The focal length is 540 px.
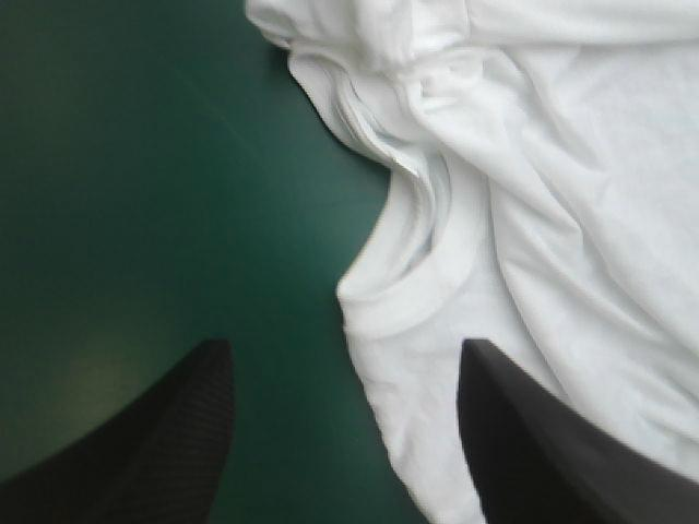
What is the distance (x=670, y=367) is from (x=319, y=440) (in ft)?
0.650

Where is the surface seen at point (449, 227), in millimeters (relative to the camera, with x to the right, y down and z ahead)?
(59, -4, 309)

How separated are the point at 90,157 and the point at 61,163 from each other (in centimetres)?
1.6

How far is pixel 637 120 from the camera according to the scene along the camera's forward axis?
0.316 meters

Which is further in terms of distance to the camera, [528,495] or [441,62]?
[441,62]

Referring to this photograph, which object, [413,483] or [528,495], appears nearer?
[528,495]

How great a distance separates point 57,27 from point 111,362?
199 mm

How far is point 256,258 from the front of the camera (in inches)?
12.15

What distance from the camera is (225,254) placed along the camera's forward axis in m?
0.309

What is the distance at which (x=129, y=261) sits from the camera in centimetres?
30.7

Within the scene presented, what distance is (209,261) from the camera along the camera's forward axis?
12.12 inches

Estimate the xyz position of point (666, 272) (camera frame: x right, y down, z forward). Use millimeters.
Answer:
(179, 21, 305)

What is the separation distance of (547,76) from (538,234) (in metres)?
0.092

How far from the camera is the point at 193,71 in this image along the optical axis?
321 mm

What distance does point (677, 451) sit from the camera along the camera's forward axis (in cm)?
30.0

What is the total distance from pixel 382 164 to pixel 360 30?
0.079 meters

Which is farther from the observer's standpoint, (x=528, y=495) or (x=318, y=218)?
(x=318, y=218)

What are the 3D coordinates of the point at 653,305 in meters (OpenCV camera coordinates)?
(0.171, 0.039, 0.303)

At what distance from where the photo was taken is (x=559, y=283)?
308 mm

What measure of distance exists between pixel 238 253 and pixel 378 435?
0.128 metres

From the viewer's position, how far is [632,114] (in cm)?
31.7
